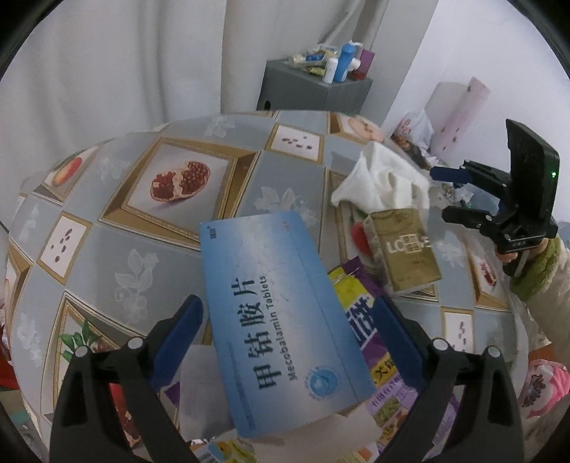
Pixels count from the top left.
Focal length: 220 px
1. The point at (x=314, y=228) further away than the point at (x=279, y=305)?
yep
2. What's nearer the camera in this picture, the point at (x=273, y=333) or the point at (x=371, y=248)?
the point at (x=273, y=333)
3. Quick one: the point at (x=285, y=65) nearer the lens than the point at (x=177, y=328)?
nope
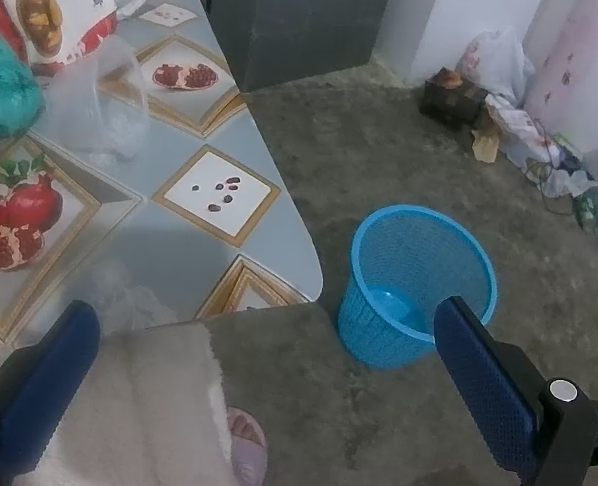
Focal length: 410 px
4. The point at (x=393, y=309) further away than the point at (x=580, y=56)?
nope
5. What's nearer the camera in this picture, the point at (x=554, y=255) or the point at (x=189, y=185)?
the point at (x=189, y=185)
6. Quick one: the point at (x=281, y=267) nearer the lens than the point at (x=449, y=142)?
yep
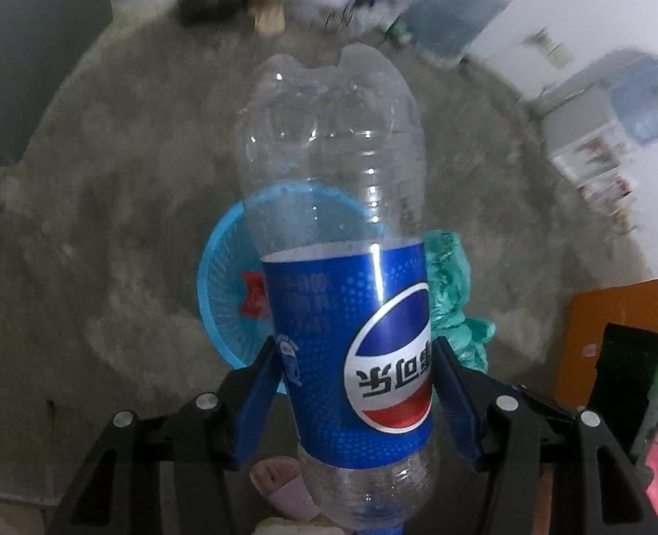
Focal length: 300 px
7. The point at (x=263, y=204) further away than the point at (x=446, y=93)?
nope
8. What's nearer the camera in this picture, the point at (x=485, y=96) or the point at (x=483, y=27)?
the point at (x=483, y=27)
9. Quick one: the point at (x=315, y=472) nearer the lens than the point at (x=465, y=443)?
nope
